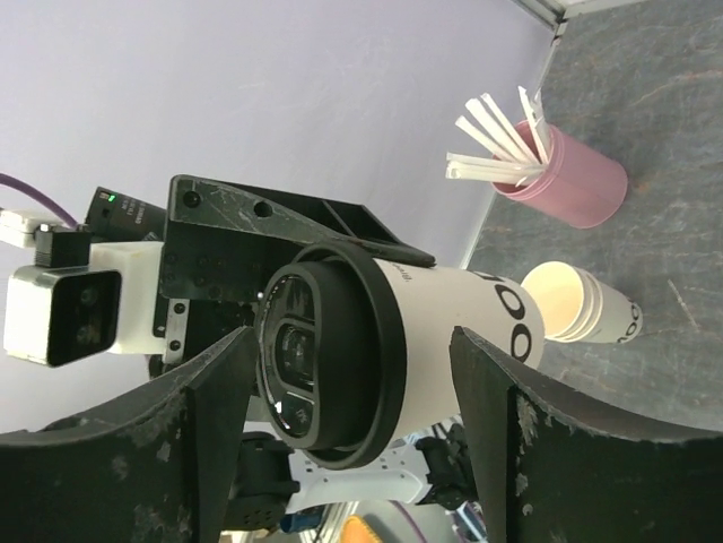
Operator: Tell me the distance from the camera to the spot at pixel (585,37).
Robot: about 0.722 m
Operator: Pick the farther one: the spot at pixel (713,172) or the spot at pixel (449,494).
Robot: the spot at pixel (449,494)
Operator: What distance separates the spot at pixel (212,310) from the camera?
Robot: about 0.246 m
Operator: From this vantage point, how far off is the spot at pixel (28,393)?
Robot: about 0.702 m
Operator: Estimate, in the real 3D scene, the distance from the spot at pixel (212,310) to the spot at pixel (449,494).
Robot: about 0.505 m
